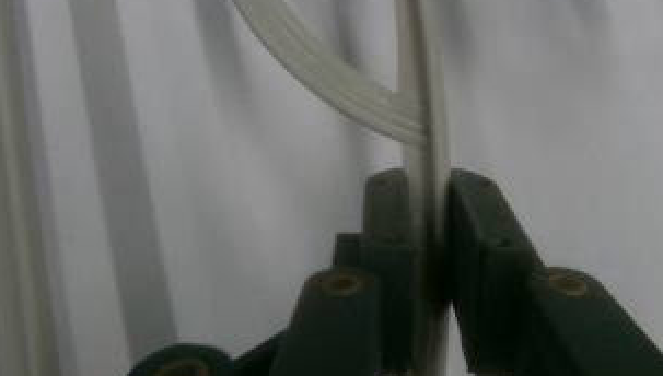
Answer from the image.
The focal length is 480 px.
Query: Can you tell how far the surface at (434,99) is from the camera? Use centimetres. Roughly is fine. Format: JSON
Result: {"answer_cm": 9}
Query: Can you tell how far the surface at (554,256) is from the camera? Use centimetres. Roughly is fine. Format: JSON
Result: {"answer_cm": 14}
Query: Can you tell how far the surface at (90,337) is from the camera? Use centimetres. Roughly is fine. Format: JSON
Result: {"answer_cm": 13}
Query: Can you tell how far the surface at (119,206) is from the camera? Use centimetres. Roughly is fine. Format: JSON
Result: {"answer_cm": 13}
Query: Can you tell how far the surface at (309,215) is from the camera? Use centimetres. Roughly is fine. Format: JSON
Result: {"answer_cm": 14}
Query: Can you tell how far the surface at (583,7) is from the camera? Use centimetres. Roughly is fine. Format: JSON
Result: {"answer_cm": 15}
